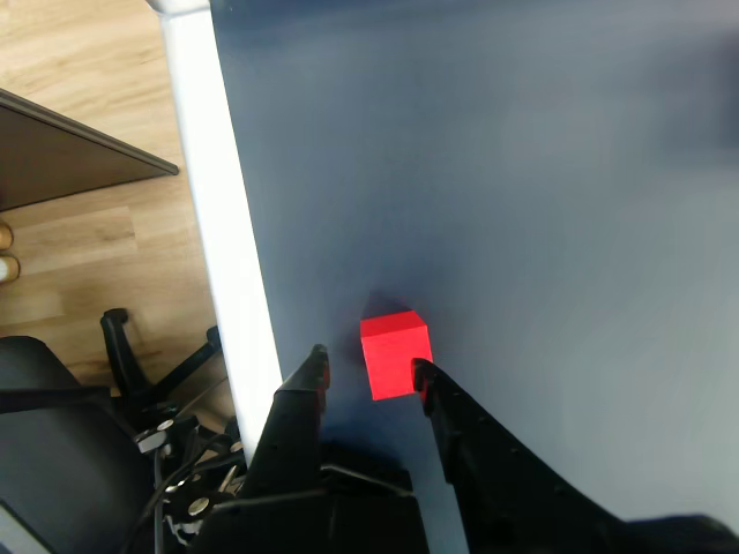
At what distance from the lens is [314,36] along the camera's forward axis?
18.7 centimetres

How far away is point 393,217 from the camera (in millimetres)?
193

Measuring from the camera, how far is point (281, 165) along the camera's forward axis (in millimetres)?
194

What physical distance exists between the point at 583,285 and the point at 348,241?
0.161 metres

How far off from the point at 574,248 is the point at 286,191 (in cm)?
19.7

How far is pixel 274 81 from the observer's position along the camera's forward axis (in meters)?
0.190

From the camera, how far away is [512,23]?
182mm

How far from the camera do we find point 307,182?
0.194 m

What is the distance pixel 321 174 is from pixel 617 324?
0.737 feet

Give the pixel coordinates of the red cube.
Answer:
(395,354)

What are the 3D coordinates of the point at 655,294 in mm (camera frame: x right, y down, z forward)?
(197, 12, 188)

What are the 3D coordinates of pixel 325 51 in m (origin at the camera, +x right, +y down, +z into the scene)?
(-0.024, -0.150, 0.188)

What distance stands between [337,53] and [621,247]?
0.745 ft

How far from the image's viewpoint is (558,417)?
0.651ft

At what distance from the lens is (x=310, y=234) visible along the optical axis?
197mm
